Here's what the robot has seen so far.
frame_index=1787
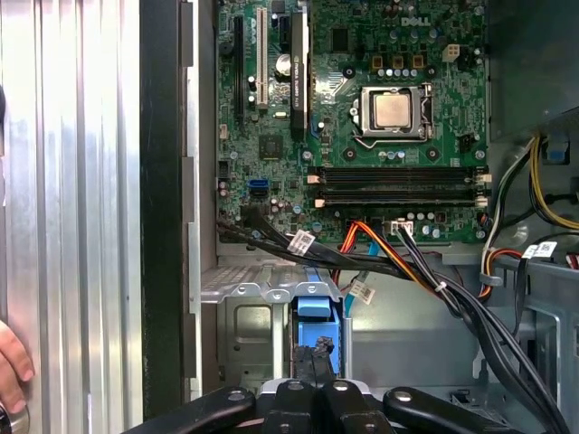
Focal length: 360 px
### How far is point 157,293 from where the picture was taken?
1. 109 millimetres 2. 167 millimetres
2.

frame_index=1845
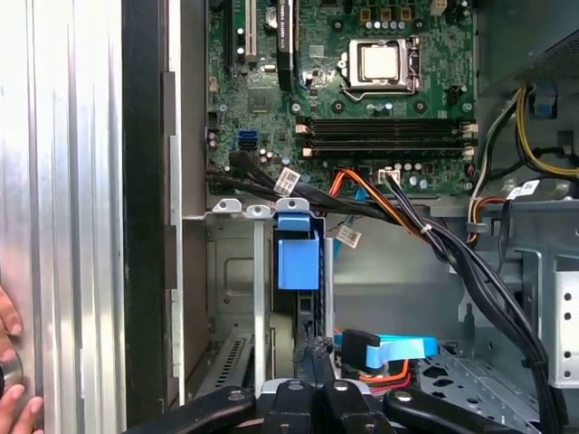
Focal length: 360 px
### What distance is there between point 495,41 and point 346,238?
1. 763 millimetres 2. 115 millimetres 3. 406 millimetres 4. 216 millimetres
4.

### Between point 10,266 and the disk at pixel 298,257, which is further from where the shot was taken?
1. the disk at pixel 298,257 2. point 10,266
2.

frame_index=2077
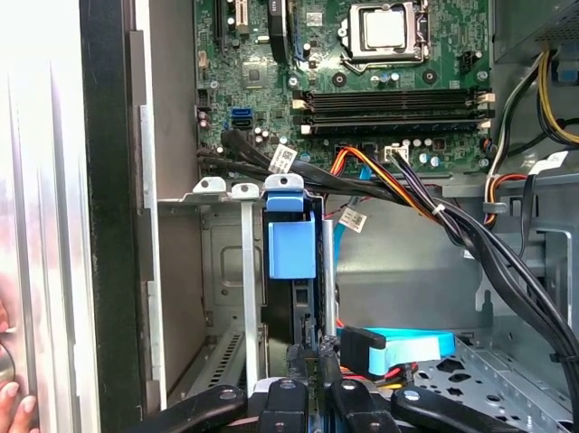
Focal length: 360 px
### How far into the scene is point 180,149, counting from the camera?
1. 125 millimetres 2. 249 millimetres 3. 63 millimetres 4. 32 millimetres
2.

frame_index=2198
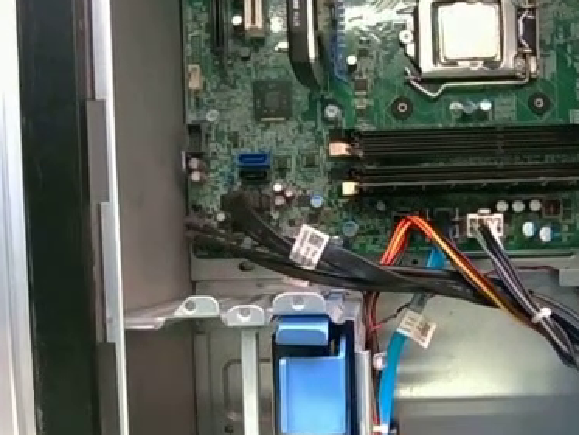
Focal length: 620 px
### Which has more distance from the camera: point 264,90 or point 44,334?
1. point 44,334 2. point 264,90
2.

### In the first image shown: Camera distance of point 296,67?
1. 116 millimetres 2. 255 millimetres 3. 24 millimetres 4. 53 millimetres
2.

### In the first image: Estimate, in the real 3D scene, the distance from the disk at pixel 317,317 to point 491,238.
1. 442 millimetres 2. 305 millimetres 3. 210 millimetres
3.

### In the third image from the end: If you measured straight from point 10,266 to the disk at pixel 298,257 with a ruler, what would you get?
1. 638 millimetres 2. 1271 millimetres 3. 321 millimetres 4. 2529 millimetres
3.

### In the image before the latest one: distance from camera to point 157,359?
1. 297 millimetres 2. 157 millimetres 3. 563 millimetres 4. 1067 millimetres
2.

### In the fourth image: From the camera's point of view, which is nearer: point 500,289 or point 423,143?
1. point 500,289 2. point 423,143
1.

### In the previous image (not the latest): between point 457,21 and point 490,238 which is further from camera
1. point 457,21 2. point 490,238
1.

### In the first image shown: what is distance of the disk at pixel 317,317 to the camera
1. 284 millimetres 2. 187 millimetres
2.

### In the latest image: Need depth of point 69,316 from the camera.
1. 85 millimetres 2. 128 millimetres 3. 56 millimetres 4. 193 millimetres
4.

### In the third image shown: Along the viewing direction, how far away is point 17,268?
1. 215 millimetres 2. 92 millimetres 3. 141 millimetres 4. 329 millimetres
4.

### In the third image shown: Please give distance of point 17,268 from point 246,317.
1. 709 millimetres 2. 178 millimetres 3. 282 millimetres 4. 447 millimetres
3.

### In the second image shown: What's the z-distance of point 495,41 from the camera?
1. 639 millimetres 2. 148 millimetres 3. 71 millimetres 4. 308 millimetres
4.

